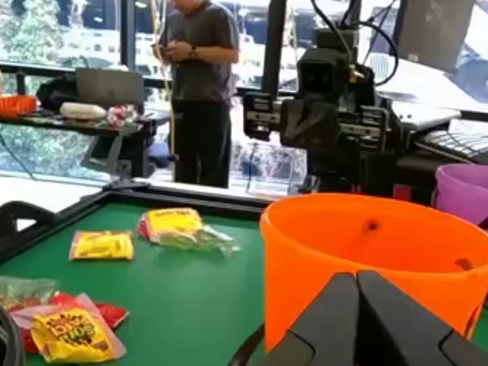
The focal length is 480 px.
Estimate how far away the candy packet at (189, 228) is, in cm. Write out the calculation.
Actual size ≈ 11.9 cm
Opposite edges: (140, 223), (223, 233)
Apparent size = √((223 − 140)² + (233 − 223)²) = 84 px
Depth = focal length × actual size ÷ apparent size = 480 × 11.9 ÷ 84 = 68.0 cm
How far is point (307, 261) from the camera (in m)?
0.297
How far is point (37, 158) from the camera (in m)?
3.587
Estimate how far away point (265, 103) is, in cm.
59.5
